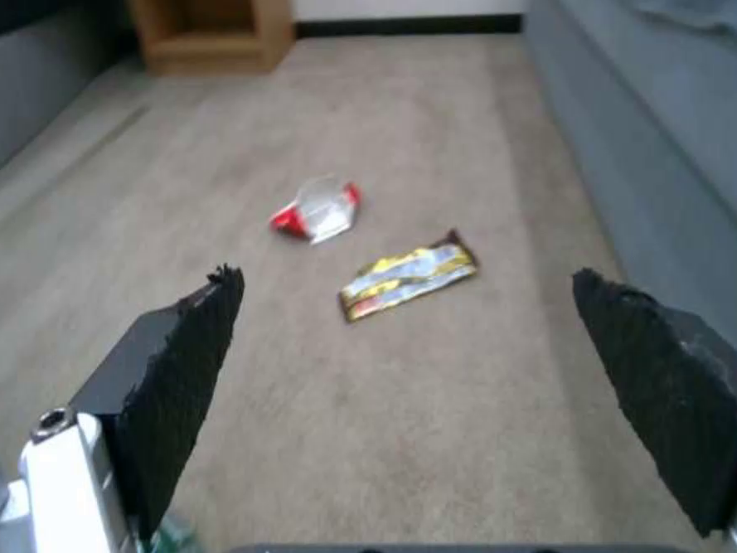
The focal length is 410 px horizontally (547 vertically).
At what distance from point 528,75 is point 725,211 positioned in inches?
34.87

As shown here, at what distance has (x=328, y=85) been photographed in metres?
1.175

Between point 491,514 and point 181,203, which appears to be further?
point 181,203

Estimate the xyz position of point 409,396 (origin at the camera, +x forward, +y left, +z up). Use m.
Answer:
(0.473, -0.048, -0.106)

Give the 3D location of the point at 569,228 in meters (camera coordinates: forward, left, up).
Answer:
(0.666, -0.336, 0.060)

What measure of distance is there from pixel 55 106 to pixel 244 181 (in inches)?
27.71

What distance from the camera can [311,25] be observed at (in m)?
1.503

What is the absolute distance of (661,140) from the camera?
459 millimetres

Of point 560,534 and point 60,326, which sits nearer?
point 560,534

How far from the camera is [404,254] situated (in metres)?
0.644

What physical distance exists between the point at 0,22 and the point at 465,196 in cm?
108.9

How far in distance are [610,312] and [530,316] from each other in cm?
46.9

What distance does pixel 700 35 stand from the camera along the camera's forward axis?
1.274 ft

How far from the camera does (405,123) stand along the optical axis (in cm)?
97.4

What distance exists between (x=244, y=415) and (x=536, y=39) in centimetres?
109.2

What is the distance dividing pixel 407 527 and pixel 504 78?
3.397 feet

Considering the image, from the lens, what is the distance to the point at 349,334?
0.543m

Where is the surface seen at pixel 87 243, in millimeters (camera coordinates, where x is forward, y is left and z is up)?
(722, 500, 44)

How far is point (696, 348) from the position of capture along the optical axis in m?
0.079

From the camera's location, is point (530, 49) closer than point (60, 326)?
No

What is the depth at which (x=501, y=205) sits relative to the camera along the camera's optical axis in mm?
722

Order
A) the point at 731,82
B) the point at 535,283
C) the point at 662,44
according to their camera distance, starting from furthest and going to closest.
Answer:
the point at 535,283 > the point at 662,44 > the point at 731,82

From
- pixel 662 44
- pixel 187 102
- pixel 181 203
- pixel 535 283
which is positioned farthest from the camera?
pixel 187 102
